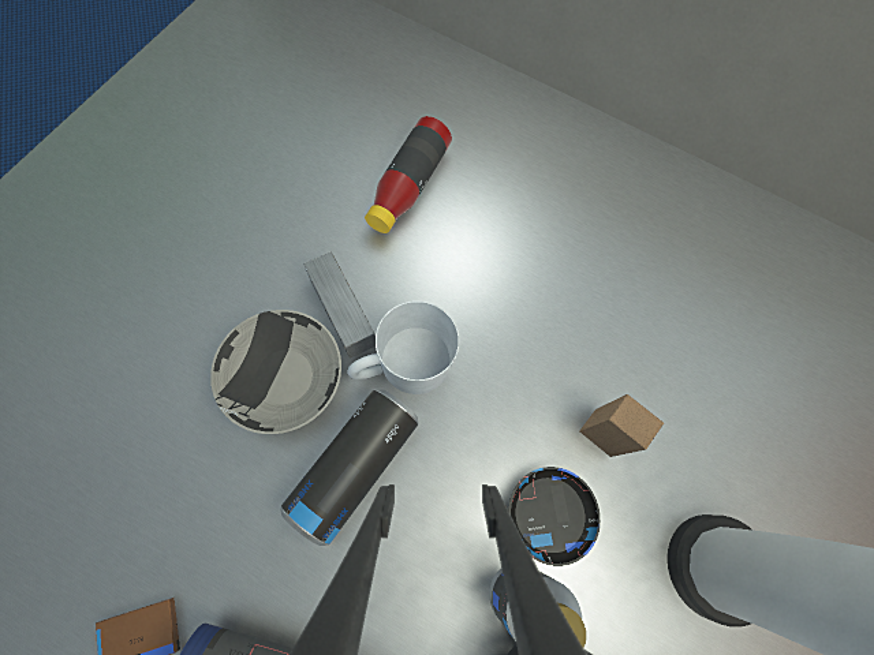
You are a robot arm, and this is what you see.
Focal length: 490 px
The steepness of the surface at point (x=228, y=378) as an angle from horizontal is 44 deg.
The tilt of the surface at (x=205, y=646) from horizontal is 52 deg.
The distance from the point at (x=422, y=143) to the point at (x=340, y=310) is 0.208m.
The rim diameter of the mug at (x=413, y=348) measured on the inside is 0.073m.
